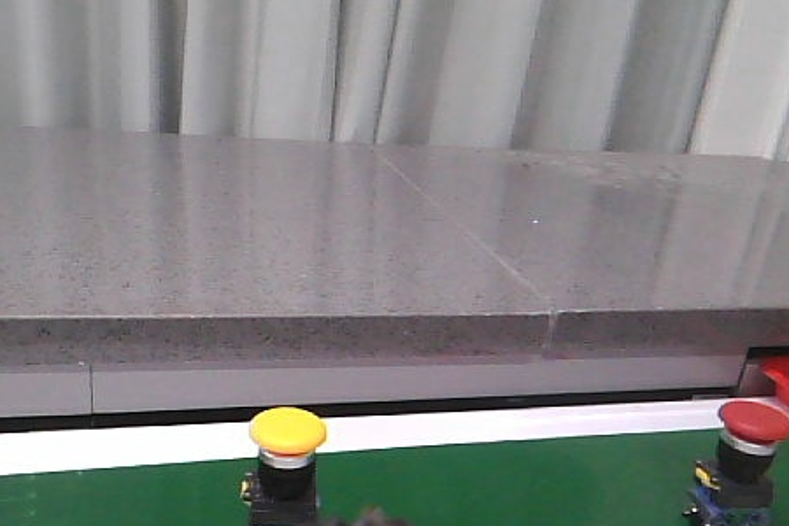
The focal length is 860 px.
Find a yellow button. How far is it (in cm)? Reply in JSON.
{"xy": [288, 432], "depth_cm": 41.9}
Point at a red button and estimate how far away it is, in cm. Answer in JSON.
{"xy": [756, 423], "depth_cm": 46.3}
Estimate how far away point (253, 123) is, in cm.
125.2
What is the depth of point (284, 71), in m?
1.221
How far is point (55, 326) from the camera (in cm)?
62.5
